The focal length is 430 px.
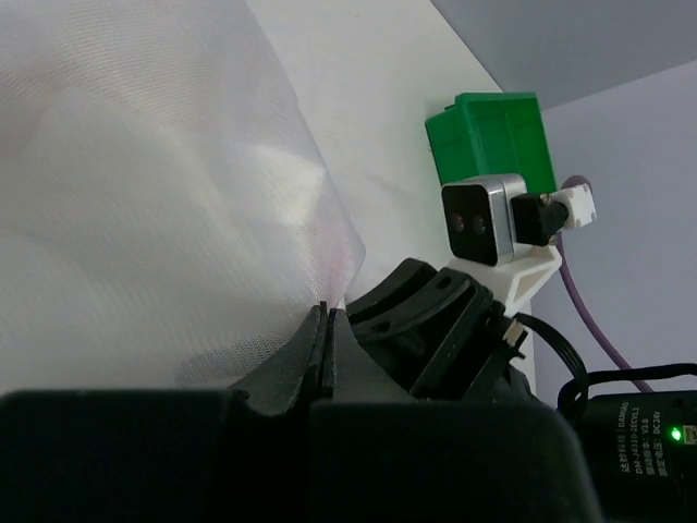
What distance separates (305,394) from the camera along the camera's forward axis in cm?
7.5

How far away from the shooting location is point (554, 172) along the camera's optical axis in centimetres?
85.9

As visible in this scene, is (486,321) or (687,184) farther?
(687,184)

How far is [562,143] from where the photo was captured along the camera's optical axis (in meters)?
0.857

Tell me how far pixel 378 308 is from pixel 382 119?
34.2 cm

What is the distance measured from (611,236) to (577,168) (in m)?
0.153

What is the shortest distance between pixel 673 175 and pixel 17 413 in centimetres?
92.3

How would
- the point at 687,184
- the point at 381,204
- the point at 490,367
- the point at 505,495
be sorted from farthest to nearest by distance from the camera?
1. the point at 687,184
2. the point at 381,204
3. the point at 490,367
4. the point at 505,495

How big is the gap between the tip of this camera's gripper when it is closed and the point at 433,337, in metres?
0.050

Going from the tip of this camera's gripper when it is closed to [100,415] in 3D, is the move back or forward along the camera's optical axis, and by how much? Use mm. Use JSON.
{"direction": "back", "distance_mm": 117}

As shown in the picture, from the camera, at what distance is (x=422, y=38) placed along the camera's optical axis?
1.909 feet

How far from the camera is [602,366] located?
2.438 feet

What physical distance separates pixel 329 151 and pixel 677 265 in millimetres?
648

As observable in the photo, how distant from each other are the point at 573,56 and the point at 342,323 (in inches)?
32.41

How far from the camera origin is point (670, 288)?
70.1 centimetres

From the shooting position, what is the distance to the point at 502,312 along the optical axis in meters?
0.181

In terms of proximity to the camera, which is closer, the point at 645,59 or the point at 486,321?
the point at 486,321

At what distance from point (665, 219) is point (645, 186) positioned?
2.73 inches

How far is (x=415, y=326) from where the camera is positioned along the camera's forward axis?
0.171 metres

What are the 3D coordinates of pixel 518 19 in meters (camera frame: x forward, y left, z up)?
(0.659, -0.269, 0.383)

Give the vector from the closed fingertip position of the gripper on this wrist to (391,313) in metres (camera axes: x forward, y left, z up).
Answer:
(0.031, -0.025, -0.003)

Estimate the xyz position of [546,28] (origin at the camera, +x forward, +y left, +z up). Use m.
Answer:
(0.678, -0.321, 0.379)

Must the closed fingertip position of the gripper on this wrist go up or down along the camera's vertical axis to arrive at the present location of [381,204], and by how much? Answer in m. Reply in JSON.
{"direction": "up", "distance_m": 0.082}

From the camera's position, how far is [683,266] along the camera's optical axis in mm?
695

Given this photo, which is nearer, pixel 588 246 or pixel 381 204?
pixel 381 204

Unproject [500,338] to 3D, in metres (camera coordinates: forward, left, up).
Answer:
(0.168, -0.061, -0.029)

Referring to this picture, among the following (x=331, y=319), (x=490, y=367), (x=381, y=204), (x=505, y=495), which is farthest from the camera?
(x=381, y=204)
